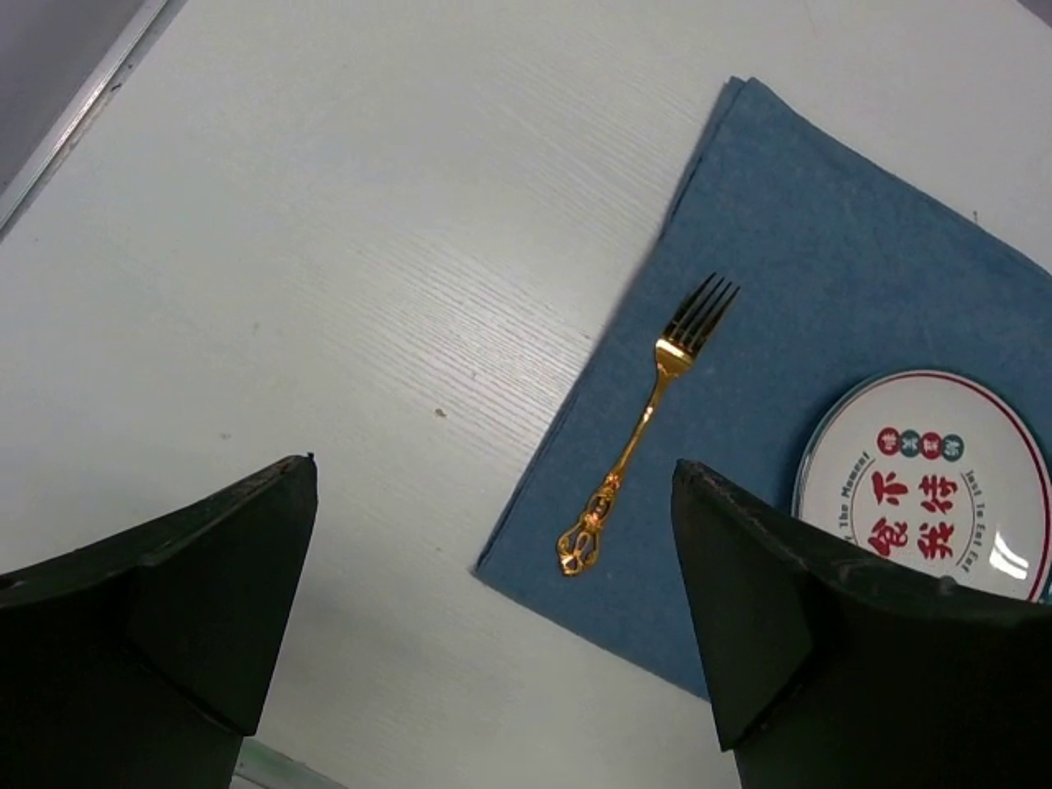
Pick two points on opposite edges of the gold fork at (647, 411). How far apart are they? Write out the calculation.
Physical span ≈ 20.9 cm
Endpoints: (562, 573), (718, 278)
Span in the image = √((718 − 562)² + (573 − 278)²) = 334 px
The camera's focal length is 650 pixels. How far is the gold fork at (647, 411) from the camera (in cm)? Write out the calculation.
Distance from the camera = focal length × physical span ÷ span in the image = 650 × 20.9 ÷ 334 = 40.7 cm
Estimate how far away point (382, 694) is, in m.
0.36
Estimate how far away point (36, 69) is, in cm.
35.4
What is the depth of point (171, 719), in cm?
9.0
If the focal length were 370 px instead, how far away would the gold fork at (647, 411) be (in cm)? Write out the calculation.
Distance from the camera = focal length × physical span ÷ span in the image = 370 × 20.9 ÷ 334 = 23.2 cm
